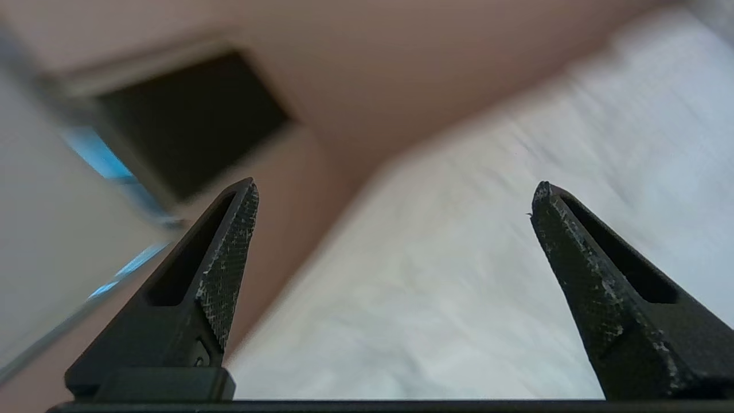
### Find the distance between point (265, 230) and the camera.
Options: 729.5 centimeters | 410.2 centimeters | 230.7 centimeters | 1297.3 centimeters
230.7 centimeters

